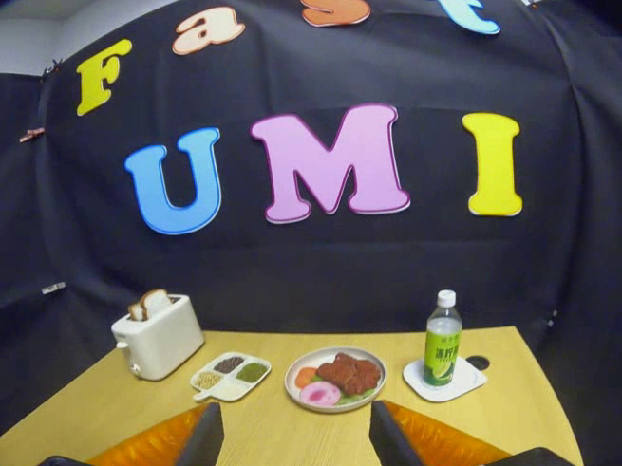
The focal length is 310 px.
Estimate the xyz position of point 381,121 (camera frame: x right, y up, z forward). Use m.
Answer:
(0.160, 0.299, 0.667)

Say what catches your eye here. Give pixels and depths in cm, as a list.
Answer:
- yellow desk (336, 464): 32.1 cm

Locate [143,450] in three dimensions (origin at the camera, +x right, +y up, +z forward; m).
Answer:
(-0.060, -0.085, 0.072)

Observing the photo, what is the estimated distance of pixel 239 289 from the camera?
840 millimetres

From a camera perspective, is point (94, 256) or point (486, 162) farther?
point (94, 256)

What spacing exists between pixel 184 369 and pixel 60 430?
379 millimetres

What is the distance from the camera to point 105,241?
0.910 metres

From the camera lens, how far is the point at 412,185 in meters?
0.688

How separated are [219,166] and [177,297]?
0.417m

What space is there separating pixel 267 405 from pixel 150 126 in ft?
2.892

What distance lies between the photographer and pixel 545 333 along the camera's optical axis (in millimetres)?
684

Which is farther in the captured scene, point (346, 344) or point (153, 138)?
point (153, 138)

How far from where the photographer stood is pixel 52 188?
88.3 cm

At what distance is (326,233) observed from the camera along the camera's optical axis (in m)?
0.754

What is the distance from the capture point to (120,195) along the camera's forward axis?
33.54 inches

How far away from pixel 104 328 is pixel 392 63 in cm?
139.1

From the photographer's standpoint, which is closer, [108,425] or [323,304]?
[108,425]

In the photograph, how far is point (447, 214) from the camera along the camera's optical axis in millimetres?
685
